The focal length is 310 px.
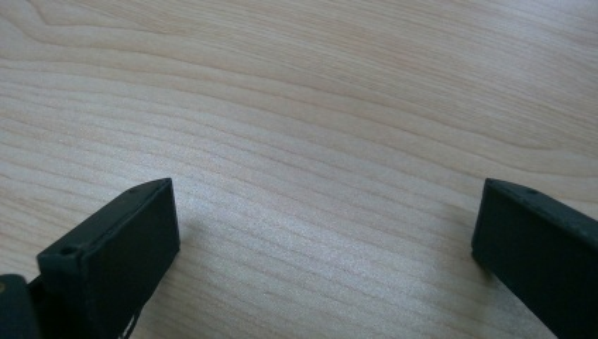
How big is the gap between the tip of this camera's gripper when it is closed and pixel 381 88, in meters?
0.049

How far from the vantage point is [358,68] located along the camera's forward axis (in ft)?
0.426

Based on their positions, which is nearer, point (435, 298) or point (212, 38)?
point (435, 298)

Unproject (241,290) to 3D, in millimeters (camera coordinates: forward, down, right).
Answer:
(91, 36, -17)

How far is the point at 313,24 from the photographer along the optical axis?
0.466ft

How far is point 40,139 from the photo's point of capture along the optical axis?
11.5cm

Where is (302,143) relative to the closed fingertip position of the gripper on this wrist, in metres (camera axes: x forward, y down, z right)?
(0.001, -0.016, -0.007)

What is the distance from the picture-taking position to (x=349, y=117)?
11.9cm

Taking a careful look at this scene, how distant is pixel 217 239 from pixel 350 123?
64mm

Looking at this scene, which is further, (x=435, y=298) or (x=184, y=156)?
(x=184, y=156)

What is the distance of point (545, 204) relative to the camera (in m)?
0.067

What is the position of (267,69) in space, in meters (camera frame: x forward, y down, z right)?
(0.130, -0.042, -0.013)

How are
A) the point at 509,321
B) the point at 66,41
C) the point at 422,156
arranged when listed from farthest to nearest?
the point at 66,41, the point at 422,156, the point at 509,321

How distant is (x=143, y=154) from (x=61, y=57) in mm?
68

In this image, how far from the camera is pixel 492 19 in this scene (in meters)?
0.144

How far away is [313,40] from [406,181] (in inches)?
2.99

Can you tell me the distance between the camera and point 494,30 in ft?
0.460

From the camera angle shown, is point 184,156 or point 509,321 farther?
point 184,156

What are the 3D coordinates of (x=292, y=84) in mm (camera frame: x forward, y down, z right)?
(126, -35, -2)

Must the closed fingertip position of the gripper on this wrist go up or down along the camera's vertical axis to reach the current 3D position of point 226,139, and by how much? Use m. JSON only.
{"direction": "up", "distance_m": 0.018}

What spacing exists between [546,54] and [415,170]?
0.088 meters

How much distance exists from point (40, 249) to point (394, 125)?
0.418 ft

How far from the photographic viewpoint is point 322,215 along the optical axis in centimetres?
10.1

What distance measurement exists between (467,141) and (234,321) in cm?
10.1

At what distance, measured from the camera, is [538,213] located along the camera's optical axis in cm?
6.4

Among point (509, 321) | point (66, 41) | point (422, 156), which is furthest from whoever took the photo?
point (66, 41)

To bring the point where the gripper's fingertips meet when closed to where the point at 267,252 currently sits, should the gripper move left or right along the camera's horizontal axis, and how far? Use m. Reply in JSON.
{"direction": "left", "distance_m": 0.019}
